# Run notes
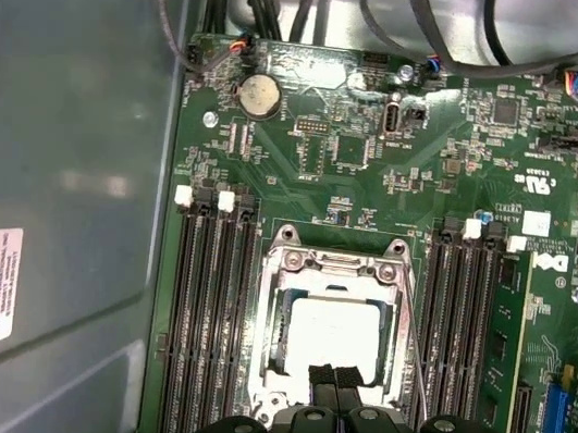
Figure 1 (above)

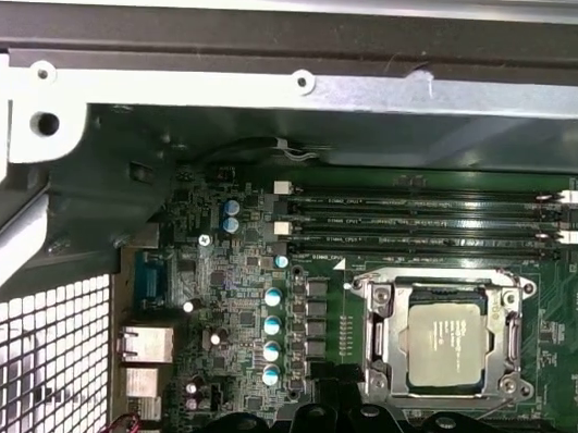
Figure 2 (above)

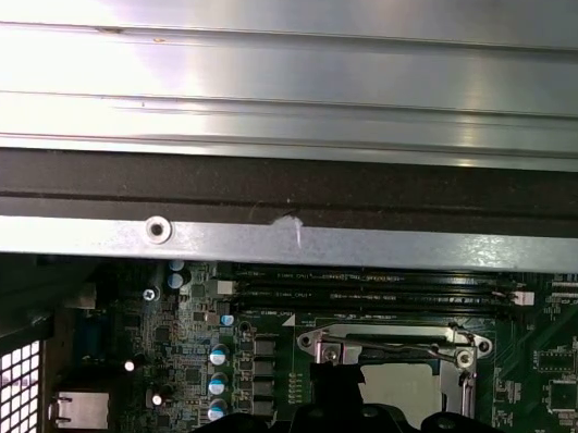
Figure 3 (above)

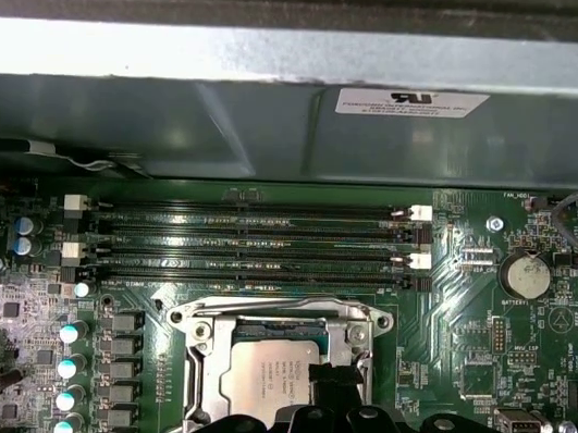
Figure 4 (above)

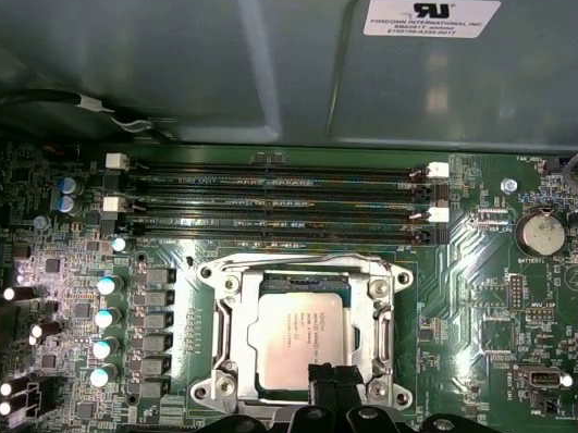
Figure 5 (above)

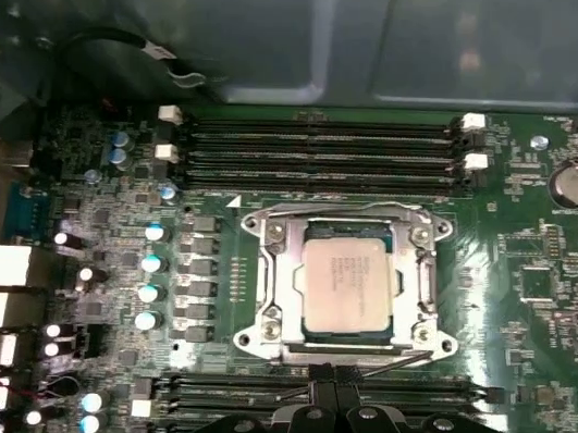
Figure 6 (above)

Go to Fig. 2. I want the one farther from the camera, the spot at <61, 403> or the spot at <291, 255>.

the spot at <291, 255>

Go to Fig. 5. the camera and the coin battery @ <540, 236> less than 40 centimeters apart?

yes

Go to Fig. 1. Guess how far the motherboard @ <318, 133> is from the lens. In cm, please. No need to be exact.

approx. 22 centimeters

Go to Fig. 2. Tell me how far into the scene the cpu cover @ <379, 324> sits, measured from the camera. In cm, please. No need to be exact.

approx. 22 centimeters

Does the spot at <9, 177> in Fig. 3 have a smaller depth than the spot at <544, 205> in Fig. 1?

yes

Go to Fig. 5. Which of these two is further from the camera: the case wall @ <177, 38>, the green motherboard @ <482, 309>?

the green motherboard

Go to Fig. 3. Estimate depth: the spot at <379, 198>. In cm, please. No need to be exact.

approx. 7 centimeters

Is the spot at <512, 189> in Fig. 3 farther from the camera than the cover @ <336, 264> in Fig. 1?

no

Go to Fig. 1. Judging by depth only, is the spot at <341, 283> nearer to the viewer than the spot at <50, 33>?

no

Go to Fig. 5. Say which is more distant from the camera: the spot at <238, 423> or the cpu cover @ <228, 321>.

the cpu cover @ <228, 321>

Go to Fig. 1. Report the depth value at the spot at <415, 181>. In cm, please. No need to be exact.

approx. 21 centimeters

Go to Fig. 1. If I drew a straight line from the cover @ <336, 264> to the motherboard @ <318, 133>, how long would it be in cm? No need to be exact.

approx. 7 centimeters

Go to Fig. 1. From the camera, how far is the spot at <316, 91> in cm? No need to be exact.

approx. 22 centimeters

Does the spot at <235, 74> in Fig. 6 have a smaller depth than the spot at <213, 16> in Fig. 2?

no

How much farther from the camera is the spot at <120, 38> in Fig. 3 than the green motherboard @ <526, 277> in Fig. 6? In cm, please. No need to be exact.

5 centimeters

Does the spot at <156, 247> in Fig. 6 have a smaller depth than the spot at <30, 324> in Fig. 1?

no

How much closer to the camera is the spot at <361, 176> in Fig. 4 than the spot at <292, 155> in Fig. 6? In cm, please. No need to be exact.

3 centimeters

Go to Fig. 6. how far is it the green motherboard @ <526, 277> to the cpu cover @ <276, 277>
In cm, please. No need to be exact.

approx. 12 centimeters

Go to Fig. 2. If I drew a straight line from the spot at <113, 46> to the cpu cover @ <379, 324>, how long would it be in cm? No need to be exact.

approx. 19 centimeters

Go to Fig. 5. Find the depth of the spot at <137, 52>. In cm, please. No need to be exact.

approx. 13 centimeters

